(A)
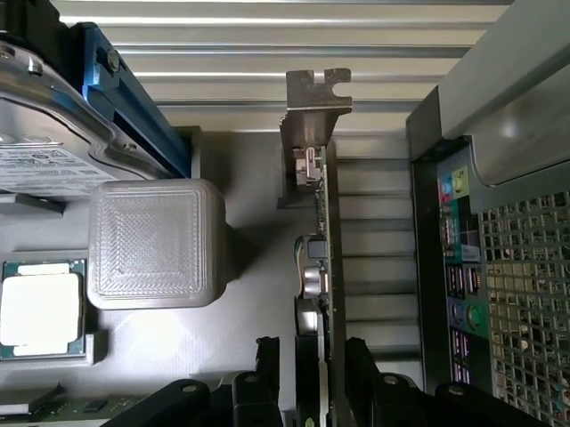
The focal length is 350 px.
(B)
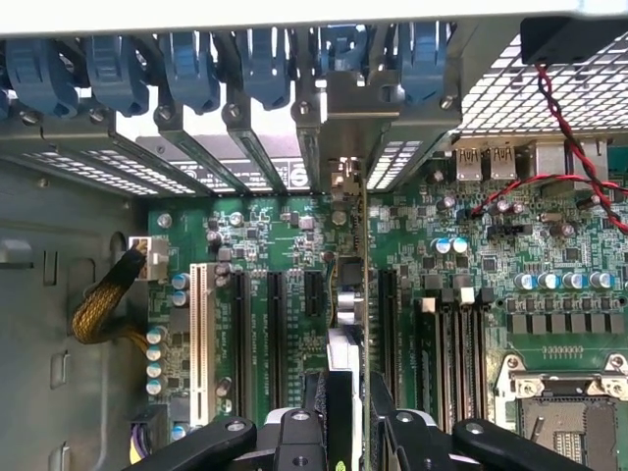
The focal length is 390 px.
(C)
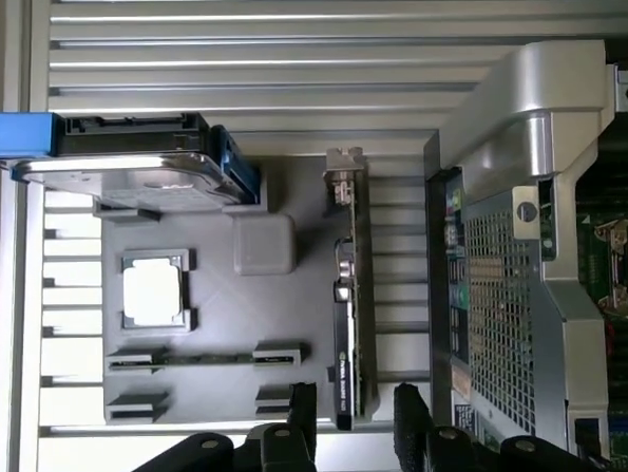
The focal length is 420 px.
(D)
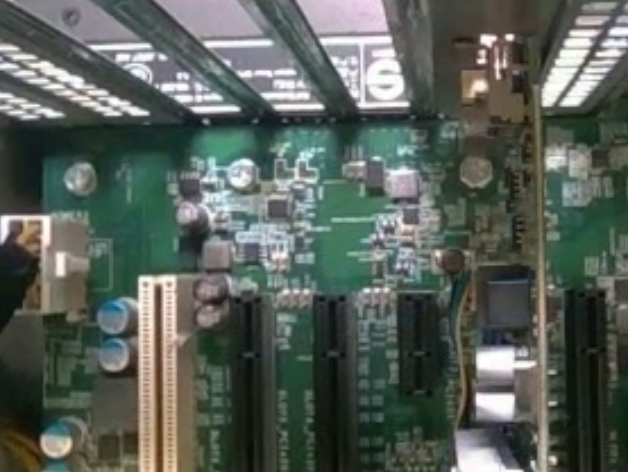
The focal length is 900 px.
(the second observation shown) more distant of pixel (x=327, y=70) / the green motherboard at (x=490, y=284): the green motherboard at (x=490, y=284)
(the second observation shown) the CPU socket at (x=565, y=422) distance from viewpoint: 8.2 inches
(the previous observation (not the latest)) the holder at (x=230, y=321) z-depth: 13.2 inches
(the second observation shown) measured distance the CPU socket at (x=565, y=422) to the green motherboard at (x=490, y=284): 3.3 inches
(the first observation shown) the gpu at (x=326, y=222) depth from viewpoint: 5.7 inches
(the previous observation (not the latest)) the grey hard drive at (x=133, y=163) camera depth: 7.6 inches
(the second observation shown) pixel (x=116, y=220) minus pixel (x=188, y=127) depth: 3.5 inches
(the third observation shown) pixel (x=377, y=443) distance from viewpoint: 12.9 inches
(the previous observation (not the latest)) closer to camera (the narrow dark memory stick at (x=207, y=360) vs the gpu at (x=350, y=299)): the gpu
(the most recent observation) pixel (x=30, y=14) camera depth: 5.6 inches
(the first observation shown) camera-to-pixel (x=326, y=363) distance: 5.1 inches
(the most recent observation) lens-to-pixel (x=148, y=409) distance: 8.6 inches
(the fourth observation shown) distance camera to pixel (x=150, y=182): 9.2 inches
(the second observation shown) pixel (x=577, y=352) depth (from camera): 8.3 inches
